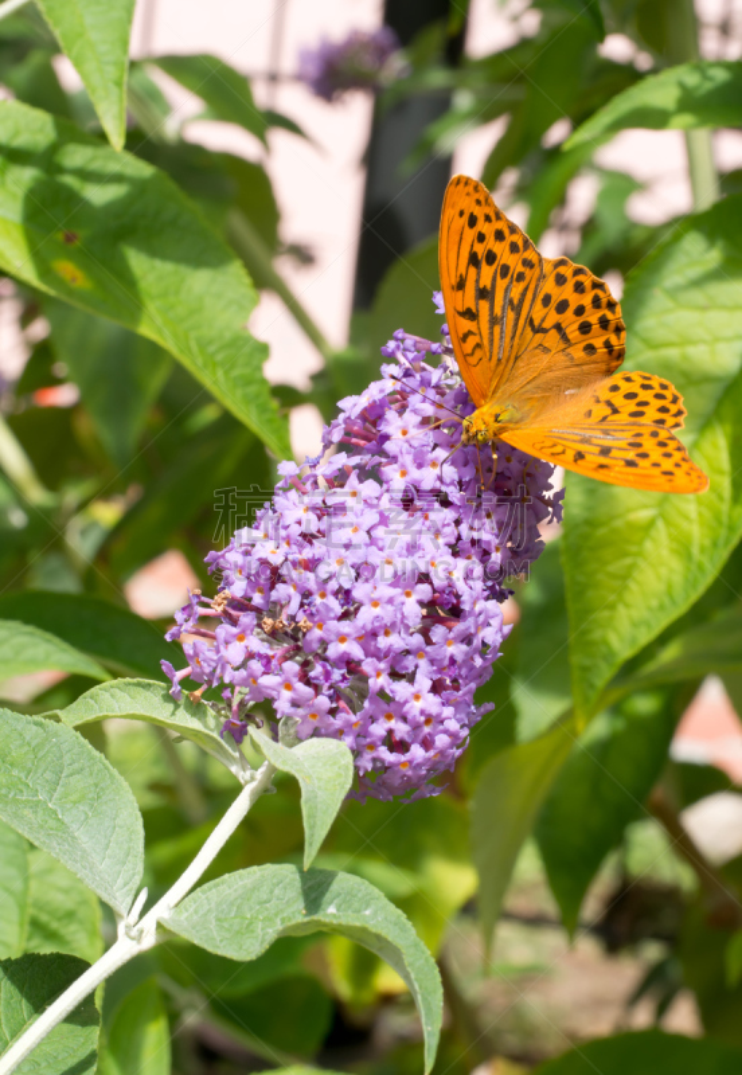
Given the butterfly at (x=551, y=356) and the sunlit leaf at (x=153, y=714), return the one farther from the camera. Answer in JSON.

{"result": "butterfly"}

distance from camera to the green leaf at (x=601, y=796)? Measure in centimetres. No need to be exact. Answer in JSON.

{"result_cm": 31}

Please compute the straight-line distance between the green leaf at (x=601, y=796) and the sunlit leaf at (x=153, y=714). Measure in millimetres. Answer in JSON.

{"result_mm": 128}

